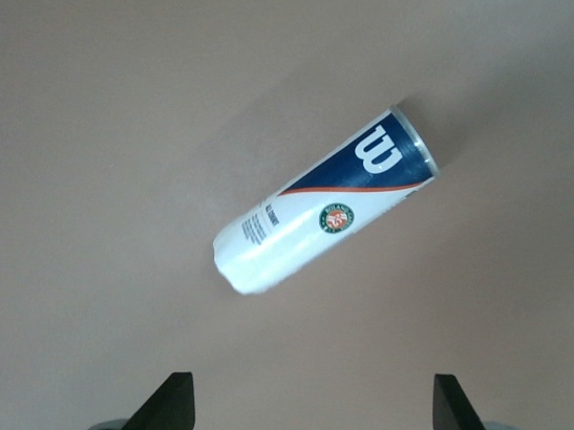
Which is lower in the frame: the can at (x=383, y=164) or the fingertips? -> the fingertips
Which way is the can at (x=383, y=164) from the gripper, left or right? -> right
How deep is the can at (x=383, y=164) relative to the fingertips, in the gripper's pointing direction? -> roughly 17.8 cm
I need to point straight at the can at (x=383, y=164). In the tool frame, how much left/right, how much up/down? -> right 4.6 cm, then up 11.1 cm
